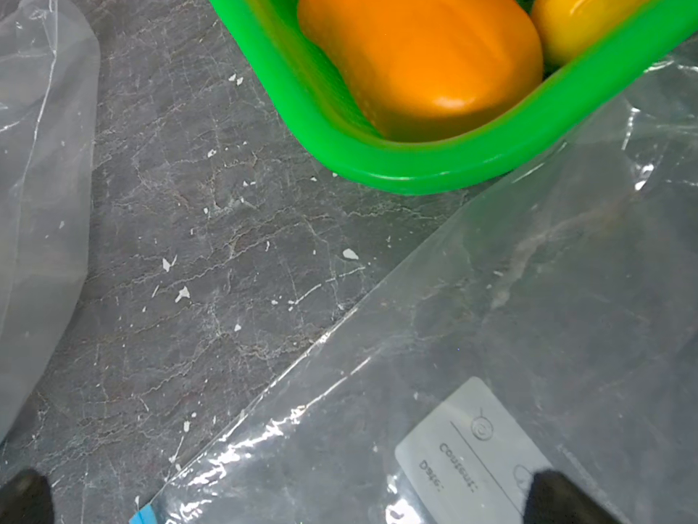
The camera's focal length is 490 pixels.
- Needed: the hand-frame displacement taking the fingertips to the green basket located at [417, 170]. Use cm.
- right 4.0 centimetres, up 2.5 centimetres, forward 9.4 centimetres
